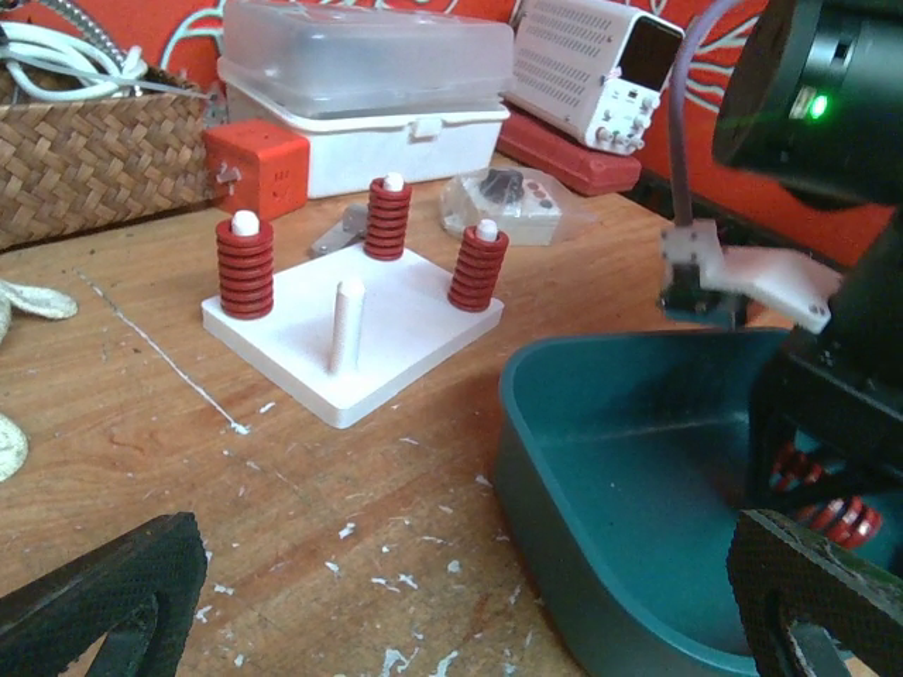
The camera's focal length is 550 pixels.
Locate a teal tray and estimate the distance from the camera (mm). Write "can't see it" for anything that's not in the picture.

column 565, row 423, 302 millimetres

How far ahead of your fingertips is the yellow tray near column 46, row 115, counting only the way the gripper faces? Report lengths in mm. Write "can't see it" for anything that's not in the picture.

can't see it

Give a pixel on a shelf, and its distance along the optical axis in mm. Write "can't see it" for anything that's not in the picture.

can't see it

